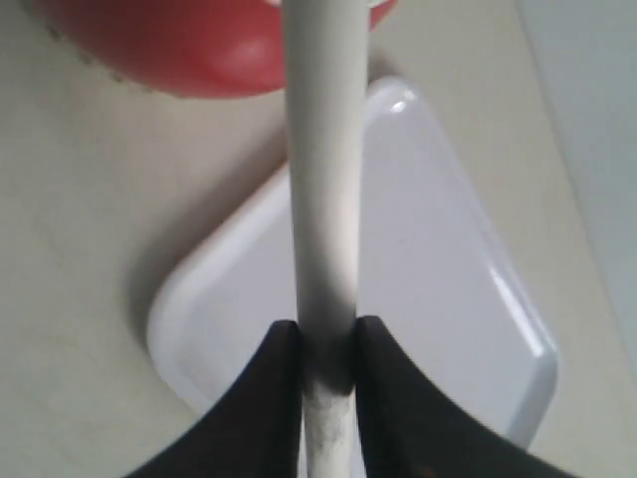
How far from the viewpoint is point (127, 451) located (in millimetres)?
196

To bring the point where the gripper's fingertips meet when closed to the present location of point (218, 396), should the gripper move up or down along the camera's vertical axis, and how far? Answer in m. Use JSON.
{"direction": "down", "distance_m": 0.043}

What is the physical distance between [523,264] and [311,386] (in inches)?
11.39

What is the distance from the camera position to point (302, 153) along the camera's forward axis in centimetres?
8.3

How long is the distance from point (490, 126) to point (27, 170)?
280mm

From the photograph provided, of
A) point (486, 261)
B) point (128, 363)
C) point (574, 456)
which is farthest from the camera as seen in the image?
point (574, 456)

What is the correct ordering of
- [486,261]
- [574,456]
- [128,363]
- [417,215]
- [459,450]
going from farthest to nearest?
[574,456] → [486,261] → [417,215] → [128,363] → [459,450]

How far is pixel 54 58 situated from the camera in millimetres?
184

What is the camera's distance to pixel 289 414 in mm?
89

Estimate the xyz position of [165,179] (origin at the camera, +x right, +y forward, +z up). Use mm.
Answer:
(-63, 207, 17)

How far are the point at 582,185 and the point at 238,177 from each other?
299 mm

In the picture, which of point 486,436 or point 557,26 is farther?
point 557,26

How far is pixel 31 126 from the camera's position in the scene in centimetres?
17.9

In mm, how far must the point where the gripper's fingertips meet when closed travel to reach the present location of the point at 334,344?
20

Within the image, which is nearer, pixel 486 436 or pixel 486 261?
pixel 486 436

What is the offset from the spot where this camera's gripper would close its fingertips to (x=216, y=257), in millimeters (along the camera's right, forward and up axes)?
(-45, 92, 17)

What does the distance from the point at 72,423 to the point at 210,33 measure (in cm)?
15.0

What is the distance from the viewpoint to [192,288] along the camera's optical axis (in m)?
0.206

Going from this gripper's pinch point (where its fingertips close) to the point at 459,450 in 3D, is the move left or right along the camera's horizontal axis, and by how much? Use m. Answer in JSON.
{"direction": "right", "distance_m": 0.017}

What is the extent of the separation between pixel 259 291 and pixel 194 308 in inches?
1.26

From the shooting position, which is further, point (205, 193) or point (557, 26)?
point (557, 26)

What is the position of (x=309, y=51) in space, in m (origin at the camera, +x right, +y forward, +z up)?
(-0.001, 0.074, 0.025)

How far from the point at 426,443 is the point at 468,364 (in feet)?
0.864

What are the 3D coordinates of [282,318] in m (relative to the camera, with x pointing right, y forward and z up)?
(-0.016, 0.234, -0.047)

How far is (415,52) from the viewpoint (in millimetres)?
299

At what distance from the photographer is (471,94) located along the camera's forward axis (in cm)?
32.9

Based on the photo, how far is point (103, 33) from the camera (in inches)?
5.65
